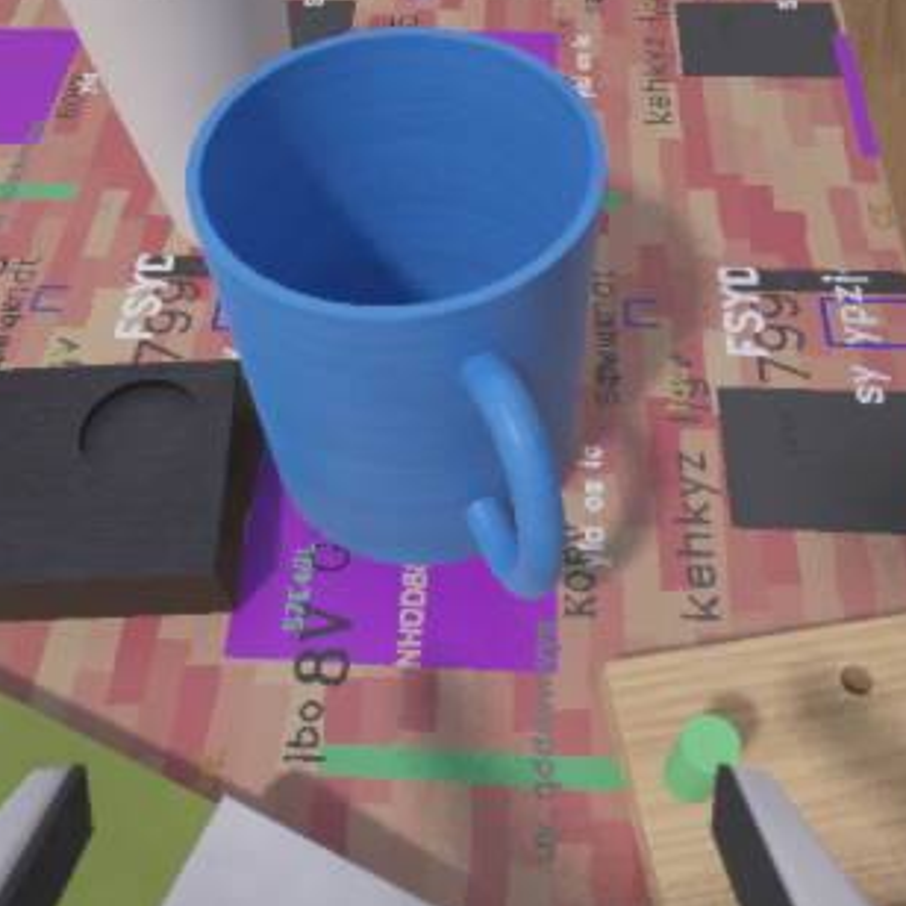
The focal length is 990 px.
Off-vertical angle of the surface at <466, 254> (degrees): 0
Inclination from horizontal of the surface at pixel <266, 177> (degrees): 90
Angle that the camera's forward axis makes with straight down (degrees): 32
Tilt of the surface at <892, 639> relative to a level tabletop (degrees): 0
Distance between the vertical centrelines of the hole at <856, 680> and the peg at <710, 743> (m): 0.05
